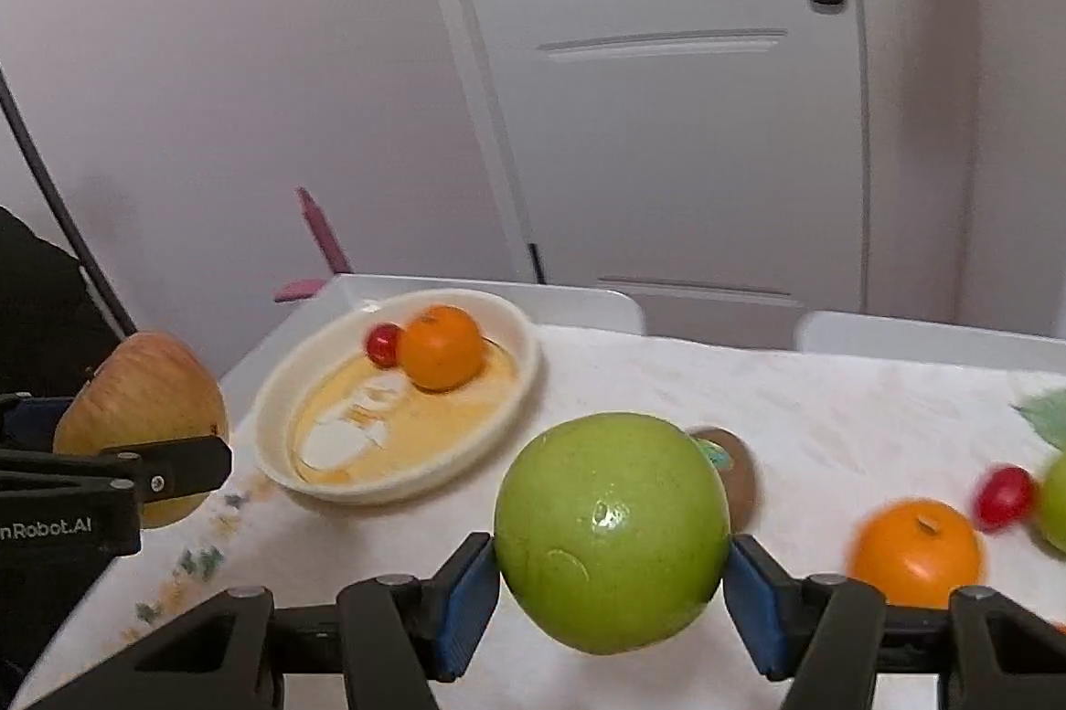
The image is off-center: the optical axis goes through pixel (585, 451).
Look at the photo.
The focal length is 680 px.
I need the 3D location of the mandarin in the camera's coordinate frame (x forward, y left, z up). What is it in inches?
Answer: [16.8, 4.1, 0.9]
